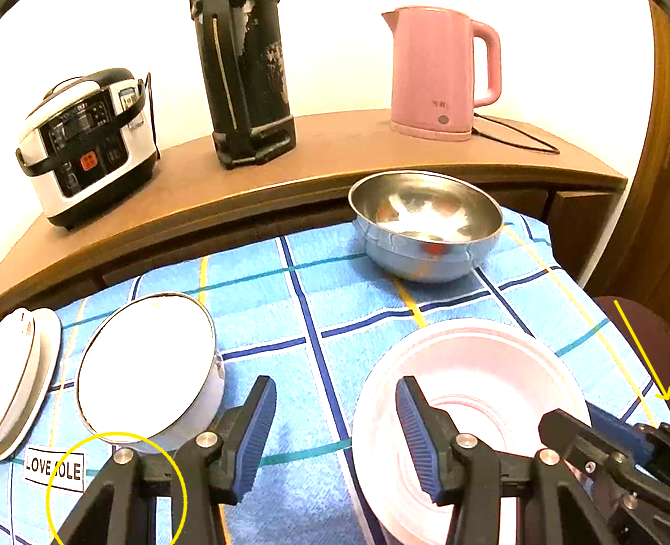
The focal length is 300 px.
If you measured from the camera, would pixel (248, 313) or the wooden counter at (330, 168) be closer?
Pixel (248, 313)
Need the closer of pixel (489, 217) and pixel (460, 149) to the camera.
Pixel (489, 217)
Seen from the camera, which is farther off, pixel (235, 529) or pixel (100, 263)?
Pixel (100, 263)
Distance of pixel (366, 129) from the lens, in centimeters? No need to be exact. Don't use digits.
Forty-six centimetres
